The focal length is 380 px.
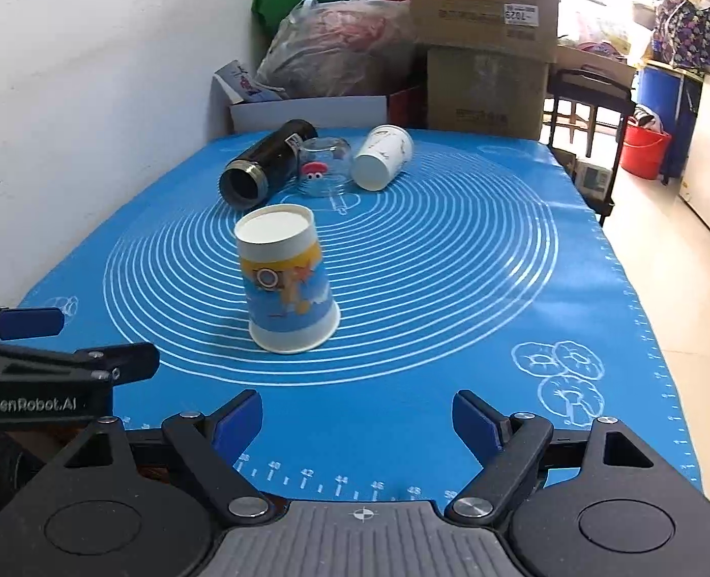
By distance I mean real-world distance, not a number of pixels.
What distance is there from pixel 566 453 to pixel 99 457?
120mm

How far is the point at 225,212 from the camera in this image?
447mm

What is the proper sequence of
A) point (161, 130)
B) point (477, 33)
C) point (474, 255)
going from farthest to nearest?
point (161, 130)
point (477, 33)
point (474, 255)

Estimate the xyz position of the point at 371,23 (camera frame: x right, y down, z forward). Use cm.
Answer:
(2.9, -56.2, 66.1)

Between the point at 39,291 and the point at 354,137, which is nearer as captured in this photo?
the point at 39,291

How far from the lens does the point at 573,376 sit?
22.2 cm

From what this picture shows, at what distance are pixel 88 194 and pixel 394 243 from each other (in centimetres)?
46.3

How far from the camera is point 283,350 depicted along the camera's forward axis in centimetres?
25.8

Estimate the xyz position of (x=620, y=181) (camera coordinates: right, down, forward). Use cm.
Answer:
(146.4, -61.5, 167.2)

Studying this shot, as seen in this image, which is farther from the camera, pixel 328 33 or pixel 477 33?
pixel 328 33

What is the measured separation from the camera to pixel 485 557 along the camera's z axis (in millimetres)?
42

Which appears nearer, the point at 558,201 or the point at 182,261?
the point at 182,261

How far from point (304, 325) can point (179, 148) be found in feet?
1.943

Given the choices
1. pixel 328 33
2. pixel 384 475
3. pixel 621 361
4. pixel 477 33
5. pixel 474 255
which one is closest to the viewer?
pixel 384 475

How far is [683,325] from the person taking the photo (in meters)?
0.837

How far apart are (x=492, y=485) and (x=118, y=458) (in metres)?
0.077

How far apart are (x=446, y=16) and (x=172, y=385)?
66.5cm

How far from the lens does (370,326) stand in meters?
0.275

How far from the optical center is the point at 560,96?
626mm

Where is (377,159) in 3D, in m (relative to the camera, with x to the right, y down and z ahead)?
(0.025, -0.152, 0.428)

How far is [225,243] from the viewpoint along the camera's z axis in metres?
0.387

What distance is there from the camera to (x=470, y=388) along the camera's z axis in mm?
224

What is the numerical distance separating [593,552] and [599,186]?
88.2 cm
